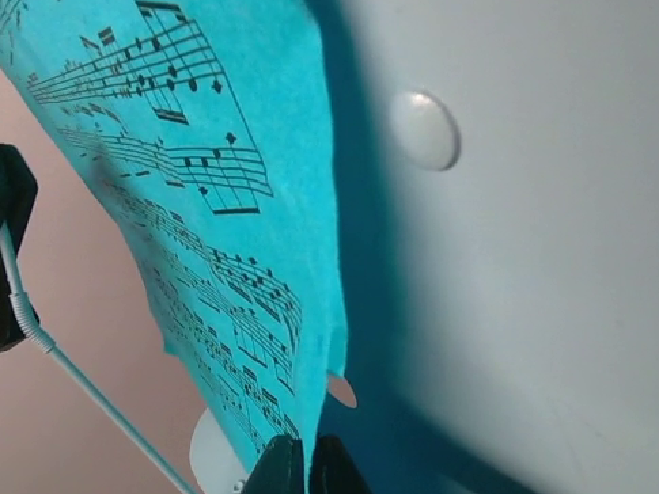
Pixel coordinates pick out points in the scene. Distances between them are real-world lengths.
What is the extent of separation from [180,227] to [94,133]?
37 mm

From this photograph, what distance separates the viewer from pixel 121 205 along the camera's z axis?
0.153 metres

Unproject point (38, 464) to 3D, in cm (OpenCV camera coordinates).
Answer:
(-30.6, 22.9, 52.5)

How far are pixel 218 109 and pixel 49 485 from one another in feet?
1.966

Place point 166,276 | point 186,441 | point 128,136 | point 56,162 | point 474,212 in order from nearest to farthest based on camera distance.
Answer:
point 474,212 → point 128,136 → point 166,276 → point 56,162 → point 186,441

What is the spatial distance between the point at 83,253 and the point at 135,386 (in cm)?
16.1

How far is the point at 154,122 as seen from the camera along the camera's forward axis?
0.338 ft

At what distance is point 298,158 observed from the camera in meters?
0.077

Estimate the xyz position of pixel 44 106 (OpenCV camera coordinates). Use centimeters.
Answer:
(-8.6, -4.2, 15.6)

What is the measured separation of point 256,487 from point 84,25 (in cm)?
9.0

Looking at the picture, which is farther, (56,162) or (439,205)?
(56,162)

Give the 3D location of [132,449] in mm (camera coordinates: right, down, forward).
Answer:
(-223, 230, 575)

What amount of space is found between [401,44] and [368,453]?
0.274 ft

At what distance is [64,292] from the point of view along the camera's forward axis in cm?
51.1

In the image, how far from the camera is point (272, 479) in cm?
7.2

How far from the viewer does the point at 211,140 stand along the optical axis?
3.58 inches

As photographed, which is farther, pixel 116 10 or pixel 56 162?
pixel 56 162

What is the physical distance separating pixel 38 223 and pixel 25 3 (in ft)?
1.378

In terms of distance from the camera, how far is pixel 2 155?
137 mm

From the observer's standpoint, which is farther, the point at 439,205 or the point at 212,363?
the point at 212,363

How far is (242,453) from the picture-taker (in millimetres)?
169

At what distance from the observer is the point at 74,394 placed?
0.532 meters

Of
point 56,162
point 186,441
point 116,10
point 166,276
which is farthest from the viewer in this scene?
point 186,441
